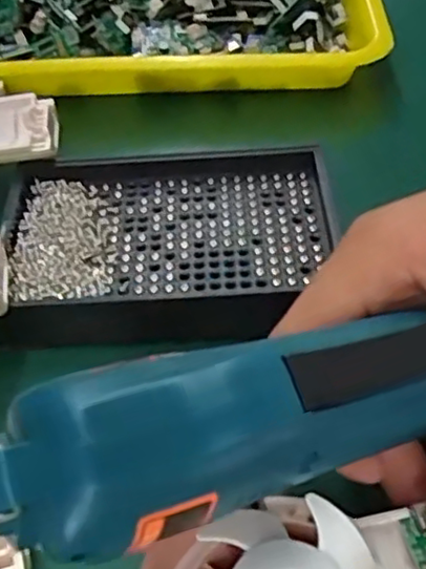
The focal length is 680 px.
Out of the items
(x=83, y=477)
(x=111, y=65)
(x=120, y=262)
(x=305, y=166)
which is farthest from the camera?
(x=111, y=65)

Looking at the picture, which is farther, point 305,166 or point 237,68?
point 237,68

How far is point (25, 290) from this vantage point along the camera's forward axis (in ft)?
0.862

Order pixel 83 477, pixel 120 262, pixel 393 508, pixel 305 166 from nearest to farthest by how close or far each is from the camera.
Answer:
1. pixel 83 477
2. pixel 393 508
3. pixel 120 262
4. pixel 305 166

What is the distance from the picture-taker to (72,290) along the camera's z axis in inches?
10.28

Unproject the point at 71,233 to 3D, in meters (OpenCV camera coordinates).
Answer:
(-0.058, -0.021, 0.284)

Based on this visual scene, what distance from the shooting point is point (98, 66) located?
0.353 meters

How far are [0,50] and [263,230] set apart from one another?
7.84 inches

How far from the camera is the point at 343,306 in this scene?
18.5 centimetres

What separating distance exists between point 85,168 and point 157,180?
33mm

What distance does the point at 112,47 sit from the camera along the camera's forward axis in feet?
1.279

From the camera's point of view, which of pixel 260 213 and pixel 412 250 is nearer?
pixel 412 250

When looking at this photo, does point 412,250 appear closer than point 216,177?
Yes

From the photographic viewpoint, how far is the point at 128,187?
0.307 m

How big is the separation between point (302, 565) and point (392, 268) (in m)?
0.079

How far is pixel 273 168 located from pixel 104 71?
0.110m

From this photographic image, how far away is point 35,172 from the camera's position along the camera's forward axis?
30.7cm

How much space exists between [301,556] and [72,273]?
150 millimetres

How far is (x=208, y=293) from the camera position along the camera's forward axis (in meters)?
0.263

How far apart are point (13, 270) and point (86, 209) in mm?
45

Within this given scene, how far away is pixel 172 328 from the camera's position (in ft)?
0.844

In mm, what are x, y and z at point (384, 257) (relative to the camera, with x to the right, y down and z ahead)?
(46, -7, 185)

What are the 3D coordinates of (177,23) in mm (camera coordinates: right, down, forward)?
(-20, -152, 401)
